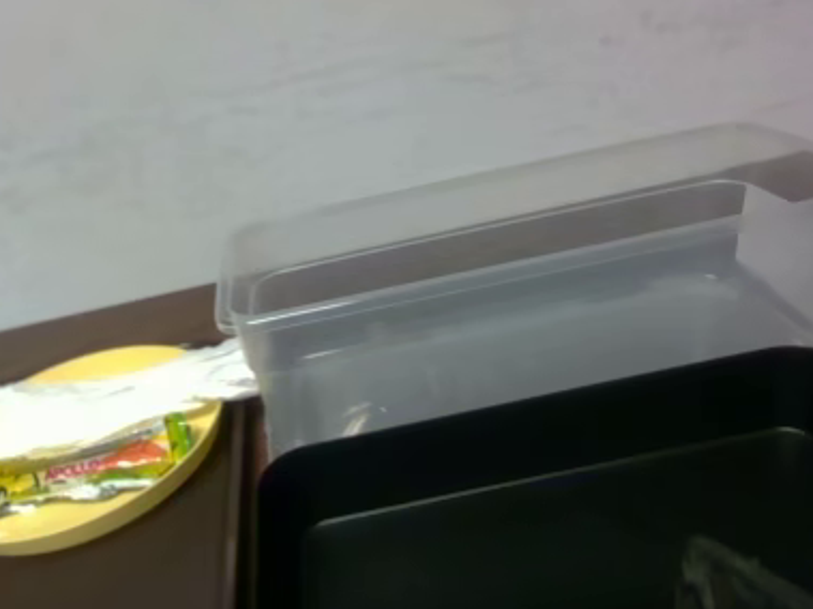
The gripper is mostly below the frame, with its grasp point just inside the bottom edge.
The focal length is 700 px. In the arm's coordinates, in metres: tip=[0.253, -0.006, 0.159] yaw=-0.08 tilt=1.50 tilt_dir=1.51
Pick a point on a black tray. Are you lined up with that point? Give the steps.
Black tray: pixel (475, 535)
Where the gripper would land, going straight down: below the image
Error right in the image: about 0.030 m
Error up in the image: about 0.167 m
Image right, in the arm's axes = (cos(yaw), sin(yaw)) = (cos(-0.08), sin(-0.08)) = (0.997, -0.080)
Image up, in the arm's axes = (-sin(yaw), cos(yaw)) = (0.080, 0.997)
Move = error right * image right + error up * image up = 0.030 * (0.997, -0.080) + 0.167 * (0.080, 0.997) = (0.043, 0.164) m
Goal = tip + move = (0.253, -0.006) + (0.043, 0.164) = (0.296, 0.158) m
Distance to move = sqrt(0.043^2 + 0.164^2) = 0.170 m
Lined up (within 0.02 m)? 0.170 >= 0.02, so no
